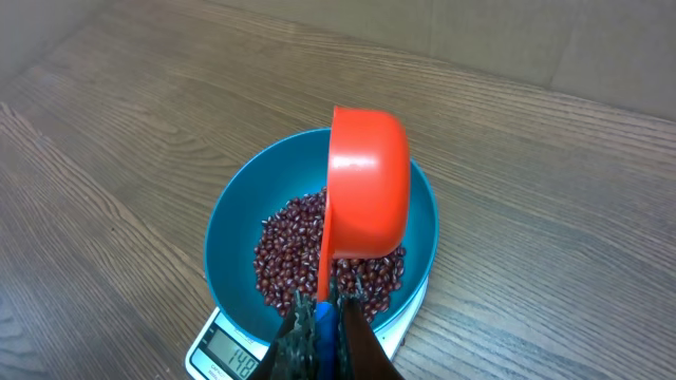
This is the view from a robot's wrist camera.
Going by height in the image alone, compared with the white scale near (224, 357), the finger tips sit higher.
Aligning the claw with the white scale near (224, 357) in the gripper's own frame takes 9.6 cm to the left and 18.1 cm down.
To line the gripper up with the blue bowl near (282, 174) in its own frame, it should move 4.8 cm to the left and 4.3 cm down.
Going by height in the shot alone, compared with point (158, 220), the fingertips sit lower.
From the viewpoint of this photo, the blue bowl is 30.2 cm away.
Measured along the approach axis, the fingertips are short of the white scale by 13.3 cm.
